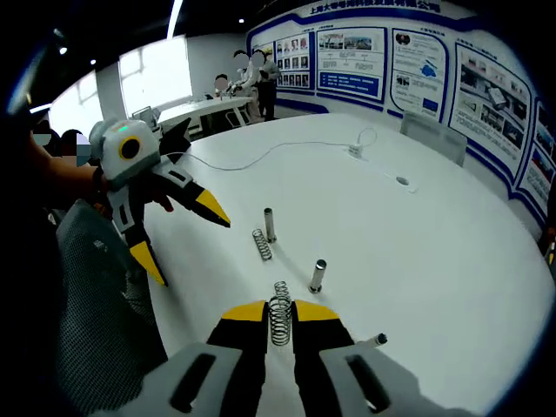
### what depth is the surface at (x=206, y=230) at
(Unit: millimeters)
304 mm

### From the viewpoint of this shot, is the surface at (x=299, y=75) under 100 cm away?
no

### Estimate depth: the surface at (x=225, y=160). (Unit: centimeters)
51.7 cm

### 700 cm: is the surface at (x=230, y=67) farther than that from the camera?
no

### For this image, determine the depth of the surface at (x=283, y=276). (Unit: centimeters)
23.3 cm

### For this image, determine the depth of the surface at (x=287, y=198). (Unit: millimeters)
362 mm

